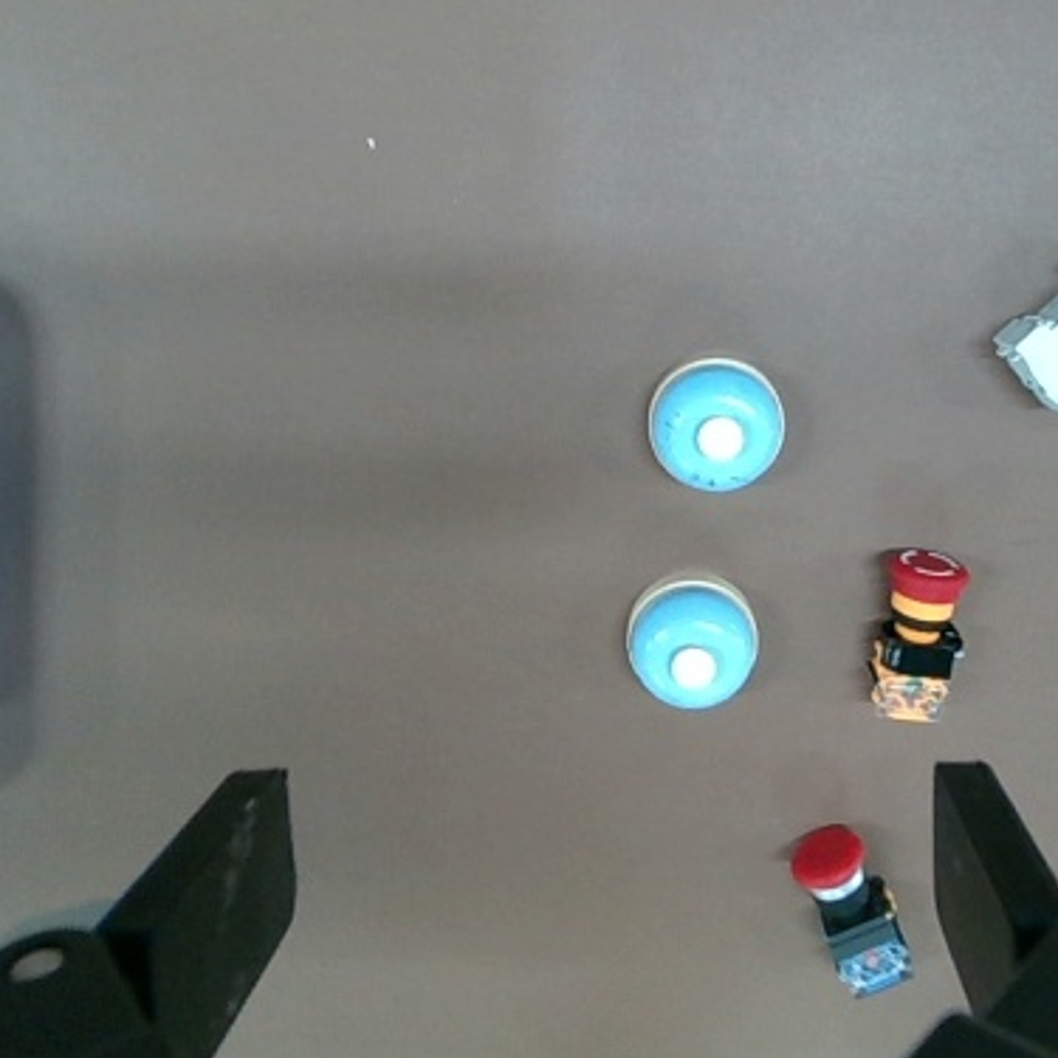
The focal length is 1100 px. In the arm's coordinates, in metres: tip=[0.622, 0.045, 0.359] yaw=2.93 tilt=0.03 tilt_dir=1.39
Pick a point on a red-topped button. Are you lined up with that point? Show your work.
Red-topped button: at (923, 574)
Spot straight below the gripper: (652, 404)
Error right in the image ~ 0.127 m
Error up in the image ~ -0.080 m
Image right, in the arm's axes = (cos(yaw), sin(yaw)) = (cos(2.93), sin(2.93)) = (-0.978, 0.210)
Image up, in the arm's axes = (-sin(yaw), cos(yaw)) = (-0.210, -0.978)
Move = error right * image right + error up * image up = 0.127 * (-0.978, 0.210) + (-0.080) * (-0.210, -0.978) = (-0.107, 0.105) m
New position = tip + move = (0.622, 0.045) + (-0.107, 0.105) = (0.515, 0.150) m
Length of the move = sqrt((-0.107)**2 + 0.105**2) = 0.150 m
Lined up (within 0.02 m)? 0.150 >= 0.02, so no
